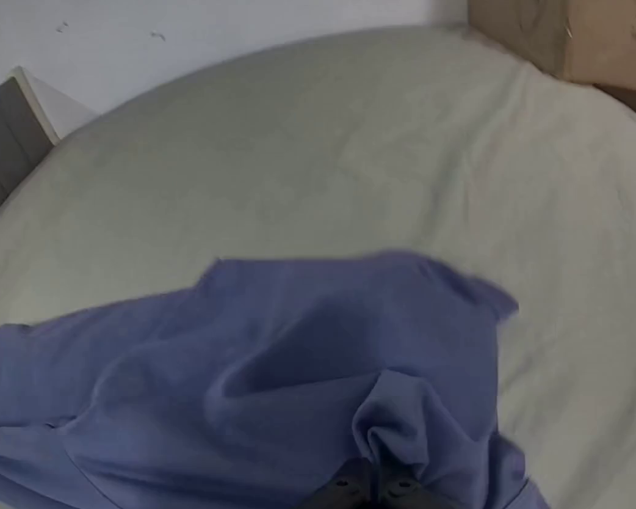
Does the spot at pixel (530, 230) lie beyond 98 mm of the camera? Reply YES or NO. Answer: YES.
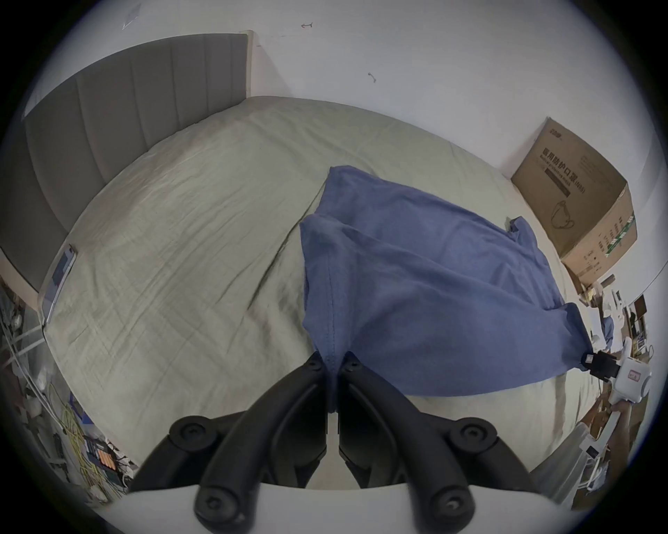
Does the spot at pixel (278, 145) lie beyond 200 mm of the camera? Reply YES or NO. Answer: YES.
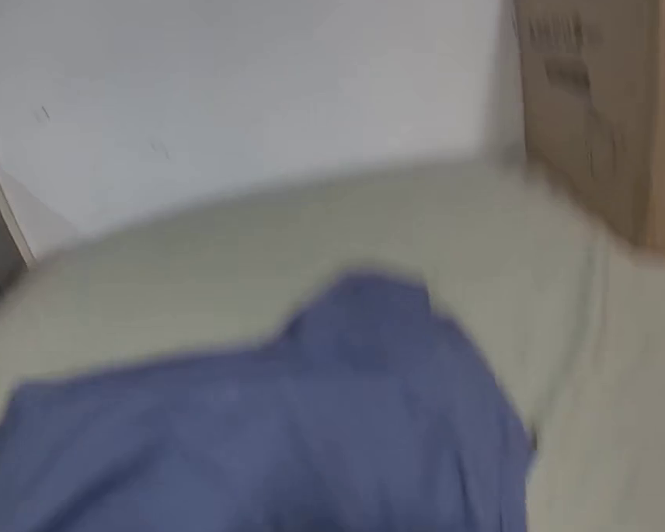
Does the spot at pixel (506, 36) lie beyond 2000 mm of the camera? Reply YES or NO. Answer: NO.
